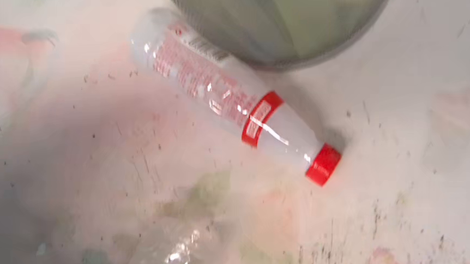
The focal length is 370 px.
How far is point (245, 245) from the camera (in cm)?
30.6
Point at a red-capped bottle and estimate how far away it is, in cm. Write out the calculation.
Location: (230, 96)
Edges: (137, 23), (332, 174)
Span in the image = sqrt((332 - 137)^2 + (174 - 23)^2) = 247 px
Real span: about 20.2 cm
Depth = focal length * real span / span in the image = 370 * 20.2 / 247 = 30.3 cm
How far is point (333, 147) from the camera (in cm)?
31.5
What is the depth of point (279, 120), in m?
0.29
